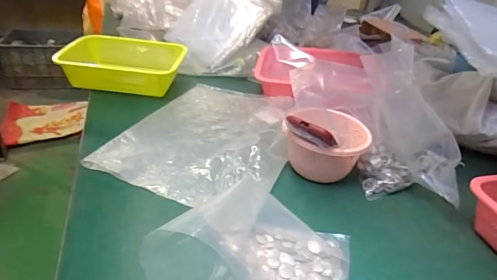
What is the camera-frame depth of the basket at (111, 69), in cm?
89.2
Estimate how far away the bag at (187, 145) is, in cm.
72.5
